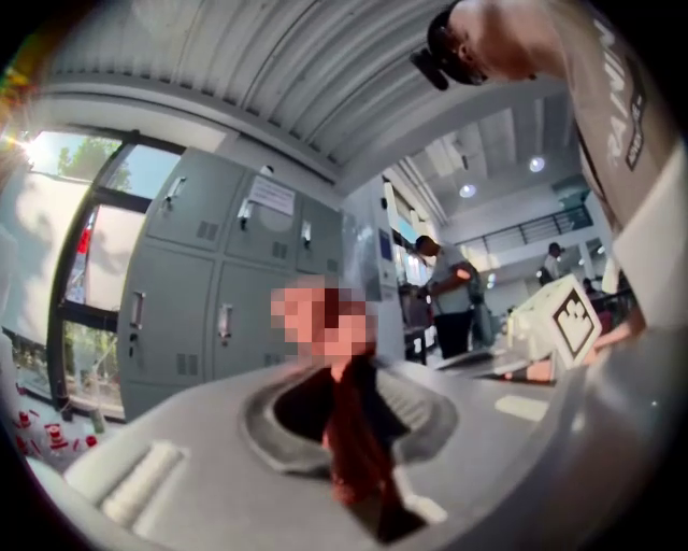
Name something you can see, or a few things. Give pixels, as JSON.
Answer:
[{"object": "cloth", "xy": [354, 453]}]

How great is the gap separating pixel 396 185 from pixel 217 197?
4743mm

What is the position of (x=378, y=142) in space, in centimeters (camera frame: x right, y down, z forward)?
(33.0, -133.9, 133.5)

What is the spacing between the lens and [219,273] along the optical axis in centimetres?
47.2

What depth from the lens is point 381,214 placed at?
96.19 inches

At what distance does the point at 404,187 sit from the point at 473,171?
248.5cm

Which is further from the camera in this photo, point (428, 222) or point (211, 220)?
point (428, 222)

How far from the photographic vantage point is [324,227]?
872mm

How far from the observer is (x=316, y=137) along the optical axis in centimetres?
137.1

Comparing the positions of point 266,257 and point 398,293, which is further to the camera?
point 398,293

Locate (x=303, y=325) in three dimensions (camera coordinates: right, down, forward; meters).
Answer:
(-0.030, 0.035, 0.111)

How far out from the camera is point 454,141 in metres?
3.088

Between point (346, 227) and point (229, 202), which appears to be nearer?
point (229, 202)

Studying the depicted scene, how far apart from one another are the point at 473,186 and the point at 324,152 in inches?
225.67

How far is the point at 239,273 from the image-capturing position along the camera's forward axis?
0.520 meters

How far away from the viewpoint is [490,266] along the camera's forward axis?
14.906 ft

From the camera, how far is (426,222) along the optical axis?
18.829 feet

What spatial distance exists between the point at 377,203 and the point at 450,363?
2677 millimetres
